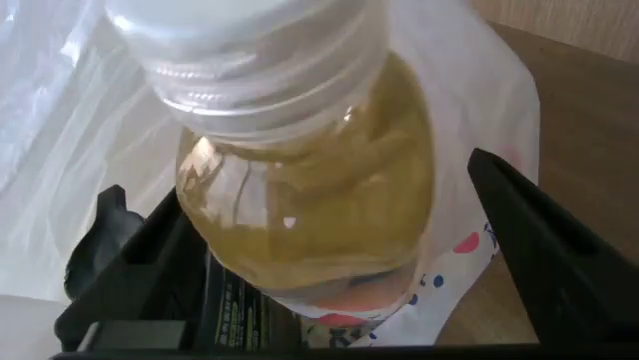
The real-world distance between the point at [622, 85] and the point at [563, 125] is approximately 5.0 cm.
The distance between the lens and the point at [621, 179] is 19.4 cm.
The distance between the lens and the point at [547, 146] is 22.2 cm.
Along the camera's viewing axis, the point at [622, 85] is 22.8 cm out.
In camera coordinates, the point at [608, 133] has a depth of 21.4 cm.
Of the point at [594, 103] and the point at [490, 293], the more remote from the camera is the point at [594, 103].
From the lens, the point at [563, 125] is about 22.9 cm away.
The distance separating the point at [547, 146] and the point at [490, 293] is roughly 11.4 cm.
